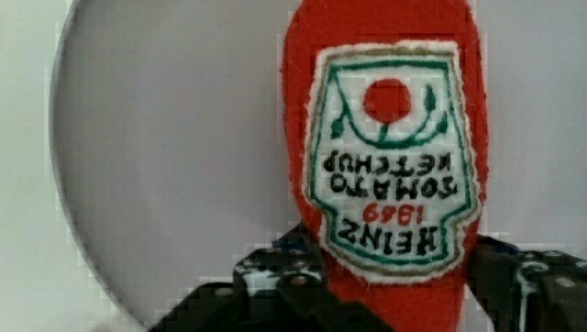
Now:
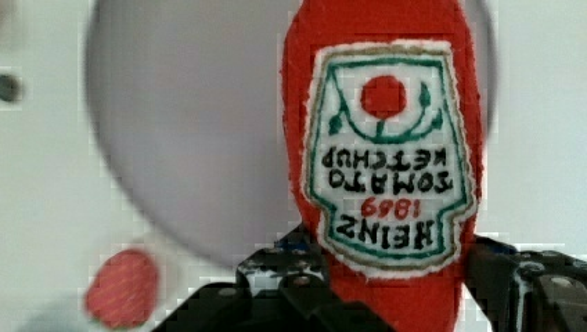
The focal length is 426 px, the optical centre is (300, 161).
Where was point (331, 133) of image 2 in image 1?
moved
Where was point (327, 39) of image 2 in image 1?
moved
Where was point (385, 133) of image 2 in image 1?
moved
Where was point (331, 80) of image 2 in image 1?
moved
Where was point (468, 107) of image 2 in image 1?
moved
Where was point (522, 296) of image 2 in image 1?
on the gripper
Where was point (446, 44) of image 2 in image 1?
moved
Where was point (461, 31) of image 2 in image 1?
moved
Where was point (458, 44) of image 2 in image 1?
moved
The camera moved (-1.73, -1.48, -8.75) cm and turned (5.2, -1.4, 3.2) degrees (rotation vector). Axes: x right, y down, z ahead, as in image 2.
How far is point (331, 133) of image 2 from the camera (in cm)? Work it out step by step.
Same point in image 1: it moved, so can't triangulate
Depth by eye: about 14.5 cm
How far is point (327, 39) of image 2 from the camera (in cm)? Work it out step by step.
Same point in image 1: it moved, so can't triangulate
Depth by eye: about 14.3 cm
